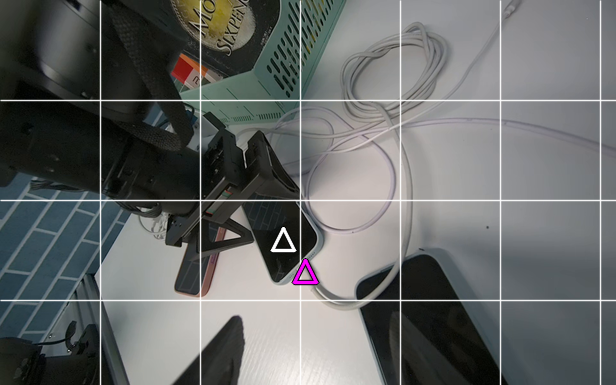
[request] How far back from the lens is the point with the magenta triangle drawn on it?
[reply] Its depth is about 223 mm.
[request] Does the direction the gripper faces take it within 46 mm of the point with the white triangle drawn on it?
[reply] no
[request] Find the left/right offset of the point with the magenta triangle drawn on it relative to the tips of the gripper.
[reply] Best guess: 6 mm left.
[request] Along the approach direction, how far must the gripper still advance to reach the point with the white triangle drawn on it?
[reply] 142 mm along the approach axis.
